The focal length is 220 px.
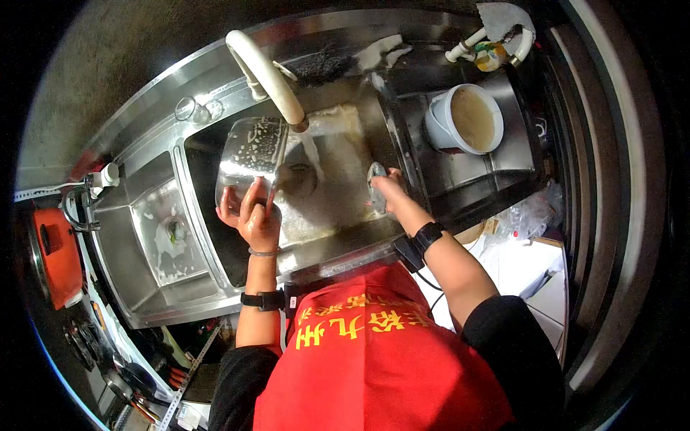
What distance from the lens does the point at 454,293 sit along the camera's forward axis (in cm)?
32.3

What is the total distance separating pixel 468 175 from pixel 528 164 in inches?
17.65

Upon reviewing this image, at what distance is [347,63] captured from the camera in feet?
1.473

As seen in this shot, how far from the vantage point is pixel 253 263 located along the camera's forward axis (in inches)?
14.19

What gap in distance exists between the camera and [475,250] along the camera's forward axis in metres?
1.563

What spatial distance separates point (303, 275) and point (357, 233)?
297mm

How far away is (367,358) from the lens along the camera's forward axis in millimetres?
200

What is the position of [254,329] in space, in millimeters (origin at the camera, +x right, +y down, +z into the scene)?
(-166, 207, 311)

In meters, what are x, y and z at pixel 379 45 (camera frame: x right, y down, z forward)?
(0.070, -0.408, 0.436)

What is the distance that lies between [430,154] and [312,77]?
557mm

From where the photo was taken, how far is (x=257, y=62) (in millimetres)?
164

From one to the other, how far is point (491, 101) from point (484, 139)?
0.166 metres

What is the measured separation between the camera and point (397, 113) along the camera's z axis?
50.7 centimetres

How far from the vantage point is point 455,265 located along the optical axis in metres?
0.339

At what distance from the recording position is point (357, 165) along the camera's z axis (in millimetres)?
754

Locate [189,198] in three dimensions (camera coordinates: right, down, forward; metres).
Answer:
(-0.405, -0.026, 0.445)
